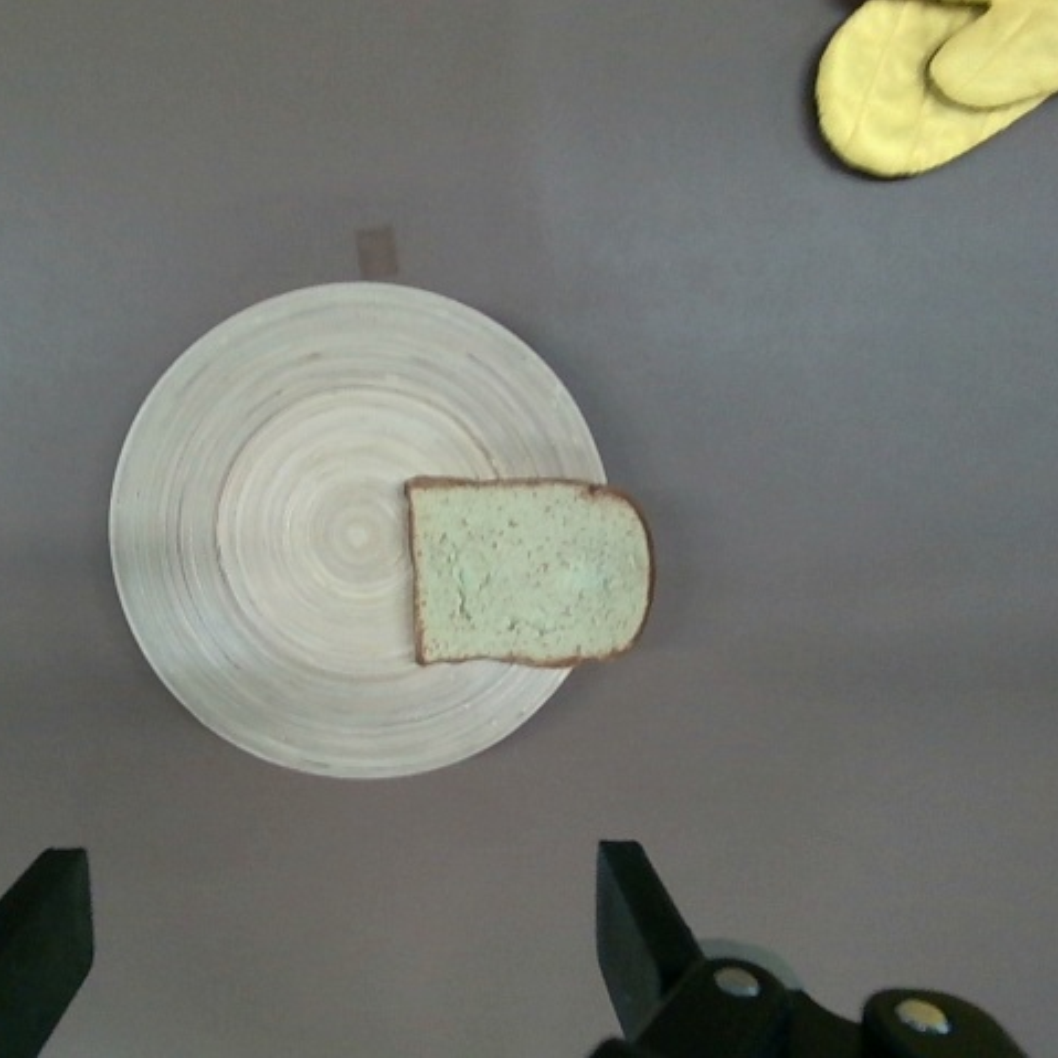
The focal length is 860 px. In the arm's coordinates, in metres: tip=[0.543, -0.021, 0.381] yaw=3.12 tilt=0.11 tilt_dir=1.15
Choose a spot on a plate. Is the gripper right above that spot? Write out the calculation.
Plate: at (274, 445)
Spot straight below the gripper: (410, 529)
Error right in the image ≈ -0.084 m
Error up in the image ≈ 0.051 m
Image right, in the arm's axes = (cos(yaw), sin(yaw)) = (cos(3.12), sin(3.12)) = (-1.000, 0.022)
Image up, in the arm's axes = (-sin(yaw), cos(yaw)) = (-0.022, -1.000)
Move = error right × image right + error up × image up = -0.084 × (-1.000, 0.022) + 0.051 × (-0.022, -1.000) = (0.083, -0.053) m
New position = tip + move = (0.543, -0.021) + (0.083, -0.053) = (0.626, -0.074) m
Distance to move = √(0.083² + (-0.053)²) = 0.098 m
Lined up (within 0.02 m)? 0.098 ≥ 0.02, so no
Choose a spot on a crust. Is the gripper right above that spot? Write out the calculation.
Crust: at (418, 482)
Spot straight below the gripper: (410, 529)
Error right in the image ≈ 0.004 m
Error up in the image ≈ 0.027 m
Image right, in the arm's axes = (cos(yaw), sin(yaw)) = (cos(3.12), sin(3.12)) = (-1.000, 0.022)
Image up, in the arm's axes = (-sin(yaw), cos(yaw)) = (-0.022, -1.000)
Move = error right × image right + error up × image up = 0.004 × (-1.000, 0.022) + 0.027 × (-0.022, -1.000) = (-0.005, -0.027) m
New position = tip + move = (0.543, -0.021) + (-0.005, -0.027) = (0.538, -0.048) m
Distance to move = √((-0.005)² + (-0.027)²) = 0.027 m
Lined up (within 0.02 m)? 0.027 ≥ 0.02, so no
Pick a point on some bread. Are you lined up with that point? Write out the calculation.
Bread: at (531, 566)
Spot straight below the gripper: (410, 529)
Error right in the image ≈ 0.070 m
Error up in the image ≈ -0.018 m
Image right, in the arm's axes = (cos(yaw), sin(yaw)) = (cos(3.12), sin(3.12)) = (-1.000, 0.022)
Image up, in the arm's axes = (-sin(yaw), cos(yaw)) = (-0.022, -1.000)
Move = error right × image right + error up × image up = 0.070 × (-1.000, 0.022) + (-0.018) × (-0.022, -1.000) = (-0.070, 0.020) m
New position = tip + move = (0.543, -0.021) + (-0.070, 0.020) = (0.473, -0.001) m
Distance to move = √((-0.070)² + 0.020²) = 0.073 m
Lined up (within 0.02 m)? 0.073 ≥ 0.02, so no
